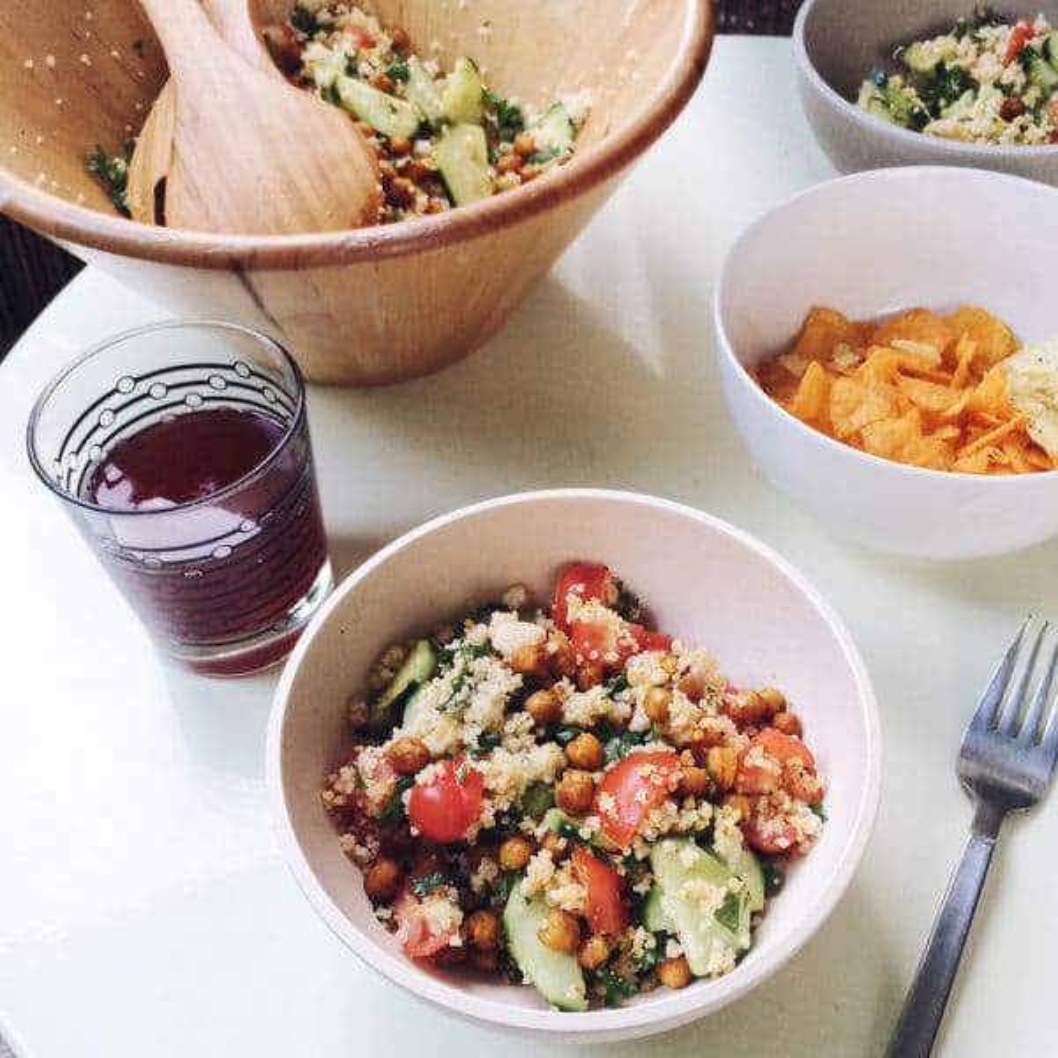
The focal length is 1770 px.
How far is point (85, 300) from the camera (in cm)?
61.8
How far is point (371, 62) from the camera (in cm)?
61.5
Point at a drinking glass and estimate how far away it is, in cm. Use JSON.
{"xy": [191, 487], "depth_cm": 49.8}
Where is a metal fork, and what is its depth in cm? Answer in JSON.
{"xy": [997, 790], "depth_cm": 47.9}
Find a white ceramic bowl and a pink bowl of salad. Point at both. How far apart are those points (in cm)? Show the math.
White ceramic bowl: at (681, 602), depth ≈ 49.0 cm
Pink bowl of salad: at (575, 760), depth ≈ 45.1 cm
Offset in the image plane ≈ 4.9 cm
Depth offset = 49.0 - 45.1 = 3.9 cm
Distance = √(offset in the image plane² + depth offset²) = √(4.9² + 3.9²) = 6.3 cm
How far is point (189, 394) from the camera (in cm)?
52.2
